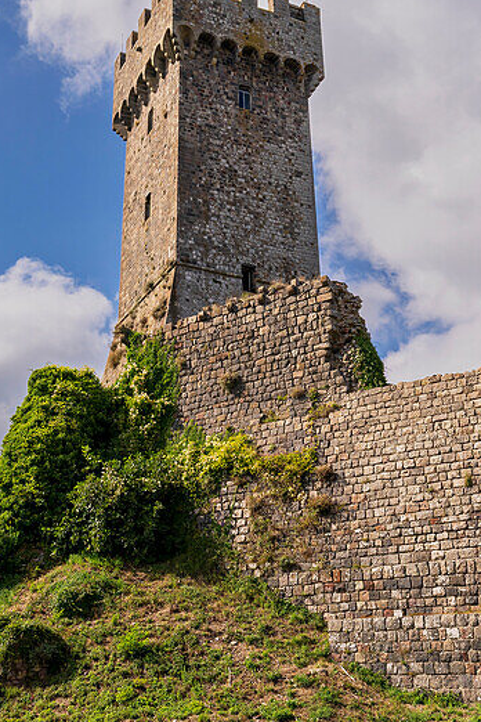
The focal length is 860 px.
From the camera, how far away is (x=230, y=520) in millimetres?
19650

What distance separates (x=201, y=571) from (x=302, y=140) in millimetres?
17802

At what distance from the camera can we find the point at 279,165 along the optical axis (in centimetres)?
3054

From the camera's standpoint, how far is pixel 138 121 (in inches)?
1281

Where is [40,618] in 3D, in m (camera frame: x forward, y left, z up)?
(18.24, 4.14, -5.24)

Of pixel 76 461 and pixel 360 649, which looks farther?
pixel 76 461

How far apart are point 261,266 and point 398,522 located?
43.7ft

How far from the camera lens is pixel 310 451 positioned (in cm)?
1927

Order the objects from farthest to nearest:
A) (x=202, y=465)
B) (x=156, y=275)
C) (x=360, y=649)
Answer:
(x=156, y=275) → (x=202, y=465) → (x=360, y=649)

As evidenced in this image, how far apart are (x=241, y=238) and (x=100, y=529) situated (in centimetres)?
1222

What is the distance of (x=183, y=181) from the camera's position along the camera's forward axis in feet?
92.8

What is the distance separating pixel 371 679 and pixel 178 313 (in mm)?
13307

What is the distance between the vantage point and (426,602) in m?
16.5

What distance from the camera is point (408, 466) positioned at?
58.3ft

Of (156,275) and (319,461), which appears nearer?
(319,461)

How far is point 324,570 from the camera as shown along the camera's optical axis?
59.0ft

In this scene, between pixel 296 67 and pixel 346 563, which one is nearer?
pixel 346 563

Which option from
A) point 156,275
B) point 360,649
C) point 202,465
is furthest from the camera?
point 156,275

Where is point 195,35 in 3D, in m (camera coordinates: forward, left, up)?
(29.89, 1.60, 11.72)

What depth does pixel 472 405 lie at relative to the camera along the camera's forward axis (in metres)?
17.5

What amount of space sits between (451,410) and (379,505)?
7.79 ft

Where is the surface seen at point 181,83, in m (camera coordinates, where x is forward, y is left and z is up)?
(29.33, 2.05, 9.74)

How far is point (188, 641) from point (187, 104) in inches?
737
